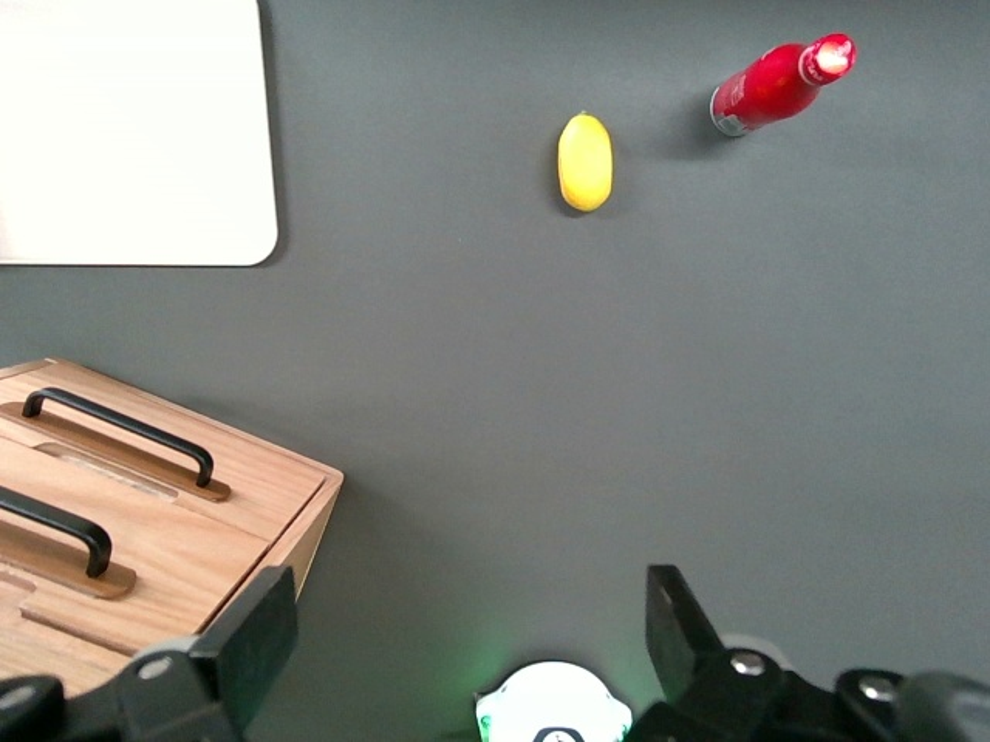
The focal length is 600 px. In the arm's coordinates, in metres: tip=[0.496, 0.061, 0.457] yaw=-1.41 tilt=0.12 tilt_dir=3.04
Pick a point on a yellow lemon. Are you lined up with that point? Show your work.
Yellow lemon: at (582, 147)
Where the gripper would land: (507, 316)
Gap right in the image ≈ 0.070 m
Gap up in the image ≈ 0.154 m
Image right, in the arm's axes = (cos(yaw), sin(yaw)) = (cos(-1.41), sin(-1.41)) = (0.160, -0.987)
Image up, in the arm's axes = (-sin(yaw), cos(yaw)) = (0.987, 0.160)
Move = gap right × image right + gap up × image up = 0.070 × (0.160, -0.987) + 0.154 × (0.987, 0.160) = (0.163, -0.044) m
Target = tip + move = (0.496, 0.061) + (0.163, -0.044) = (0.659, 0.017) m
Distance to move = √(0.163² + (-0.044)²) = 0.169 m
Lined up (within 0.02 m)? 0.169 ≥ 0.02, so no
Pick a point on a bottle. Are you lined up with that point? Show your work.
Bottle: at (778, 85)
Where the gripper would land: (507, 316)
Gap right in the image ≈ 0.202 m
Gap up in the image ≈ 0.184 m
Image right, in the arm's axes = (cos(yaw), sin(yaw)) = (cos(-1.41), sin(-1.41)) = (0.160, -0.987)
Image up, in the arm's axes = (-sin(yaw), cos(yaw)) = (0.987, 0.160)
Move = gap right × image right + gap up × image up = 0.202 × (0.160, -0.987) + 0.184 × (0.987, 0.160) = (0.214, -0.170) m
Target = tip + move = (0.496, 0.061) + (0.214, -0.170) = (0.710, -0.109) m
Distance to move = √(0.214² + (-0.170)²) = 0.273 m
Lined up (within 0.02 m)? 0.273 ≥ 0.02, so no
